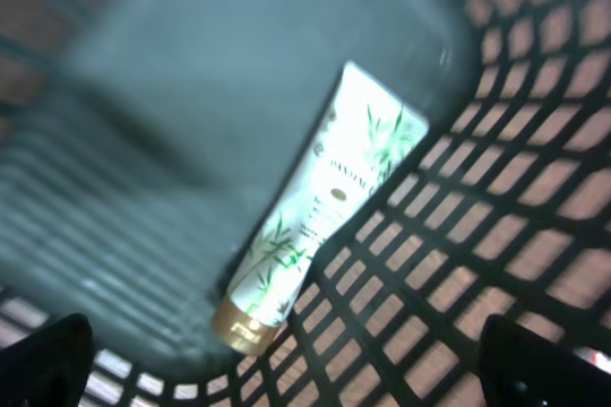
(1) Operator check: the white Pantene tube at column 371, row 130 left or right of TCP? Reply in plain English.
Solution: Right, no doubt.
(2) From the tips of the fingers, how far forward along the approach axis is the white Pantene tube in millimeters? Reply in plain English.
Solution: Looks like 188 millimetres.
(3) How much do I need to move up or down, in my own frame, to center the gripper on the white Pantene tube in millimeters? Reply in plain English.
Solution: Around 4 millimetres up, I think.
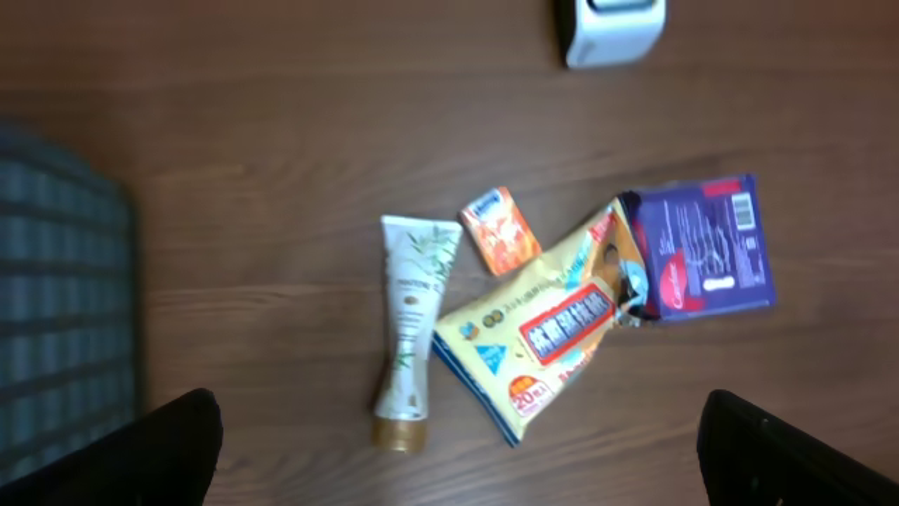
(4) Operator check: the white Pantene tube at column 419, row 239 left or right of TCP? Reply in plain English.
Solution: Left, no doubt.
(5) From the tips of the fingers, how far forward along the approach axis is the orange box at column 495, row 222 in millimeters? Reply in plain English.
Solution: Looks like 337 millimetres.
